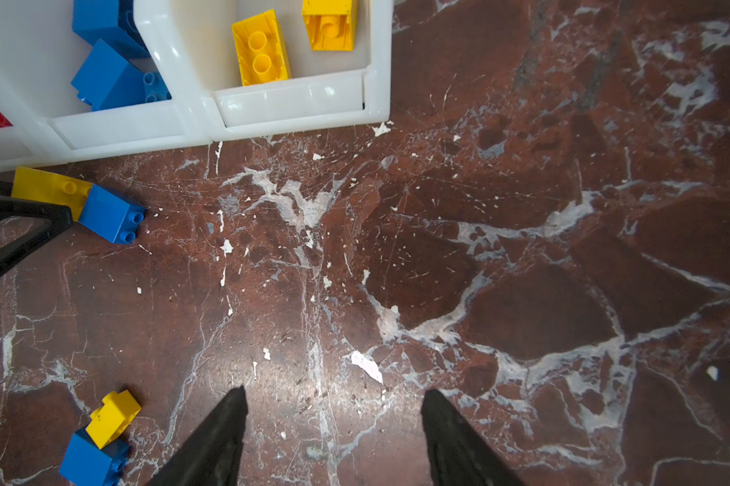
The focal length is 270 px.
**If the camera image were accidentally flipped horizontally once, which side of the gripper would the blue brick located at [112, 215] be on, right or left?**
Right.

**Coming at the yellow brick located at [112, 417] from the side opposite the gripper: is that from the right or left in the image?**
Left.

